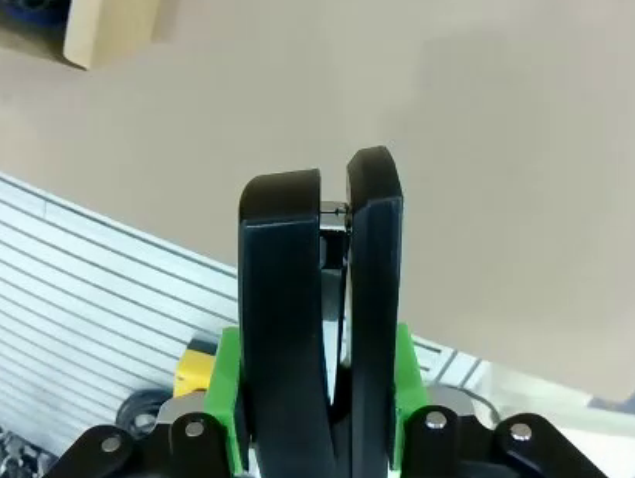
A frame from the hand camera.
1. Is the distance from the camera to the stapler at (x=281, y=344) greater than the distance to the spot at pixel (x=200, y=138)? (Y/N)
N
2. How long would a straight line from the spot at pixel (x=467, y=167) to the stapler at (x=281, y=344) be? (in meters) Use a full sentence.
Measured point to point, the spot at pixel (x=467, y=167) and the stapler at (x=281, y=344) are 0.273 m apart.
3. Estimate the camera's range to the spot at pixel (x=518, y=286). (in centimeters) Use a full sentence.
From where the picture was taken, the spot at pixel (x=518, y=286) is about 39.8 cm away.
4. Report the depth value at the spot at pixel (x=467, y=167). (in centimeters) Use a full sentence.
From where the picture was taken, the spot at pixel (x=467, y=167) is about 35.9 cm away.
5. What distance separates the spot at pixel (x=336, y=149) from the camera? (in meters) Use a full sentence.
Looking through the camera, the spot at pixel (x=336, y=149) is about 0.365 m away.
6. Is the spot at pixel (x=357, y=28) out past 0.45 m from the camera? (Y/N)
N
